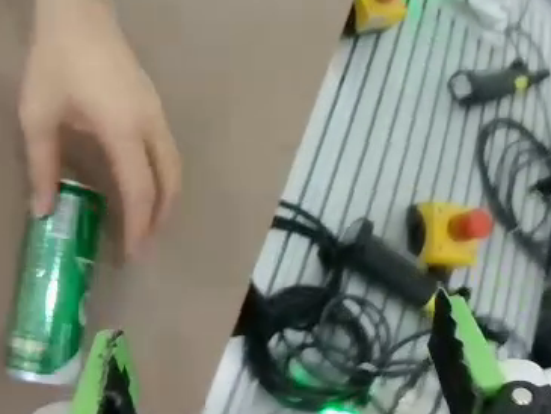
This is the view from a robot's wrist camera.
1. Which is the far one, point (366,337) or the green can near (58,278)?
Point (366,337).
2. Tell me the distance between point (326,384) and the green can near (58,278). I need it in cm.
31.0 cm.
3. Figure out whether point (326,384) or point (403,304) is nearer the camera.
Point (326,384).
